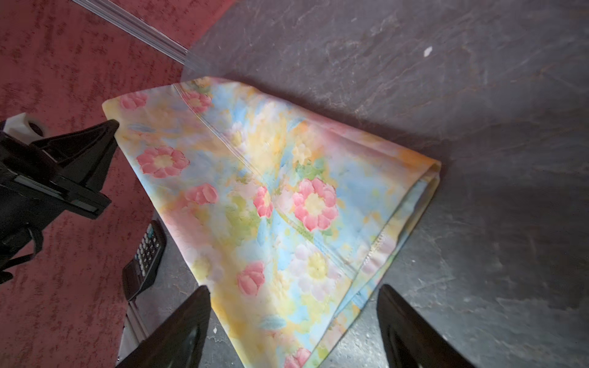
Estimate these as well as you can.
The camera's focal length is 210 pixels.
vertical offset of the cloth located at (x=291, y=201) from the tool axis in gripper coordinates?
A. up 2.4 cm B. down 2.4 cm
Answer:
B. down 2.4 cm
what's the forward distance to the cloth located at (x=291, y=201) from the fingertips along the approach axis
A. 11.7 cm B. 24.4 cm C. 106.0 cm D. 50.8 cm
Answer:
A. 11.7 cm
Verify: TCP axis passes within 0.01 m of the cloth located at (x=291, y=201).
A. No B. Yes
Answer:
A. No
